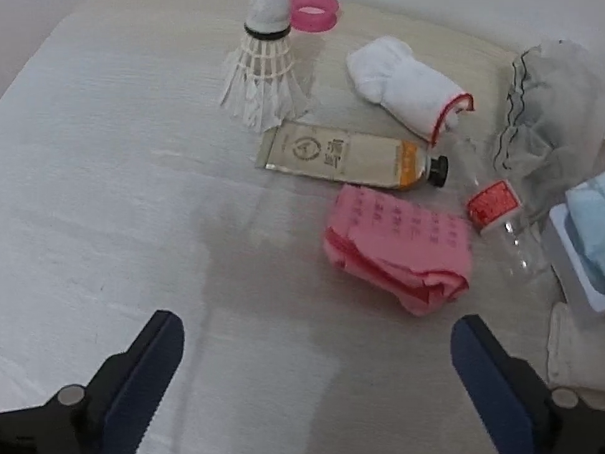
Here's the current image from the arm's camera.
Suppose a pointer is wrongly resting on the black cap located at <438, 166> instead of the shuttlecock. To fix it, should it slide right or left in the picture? left
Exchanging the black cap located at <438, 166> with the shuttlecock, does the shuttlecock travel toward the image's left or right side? right
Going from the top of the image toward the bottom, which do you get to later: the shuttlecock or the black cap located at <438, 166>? the black cap
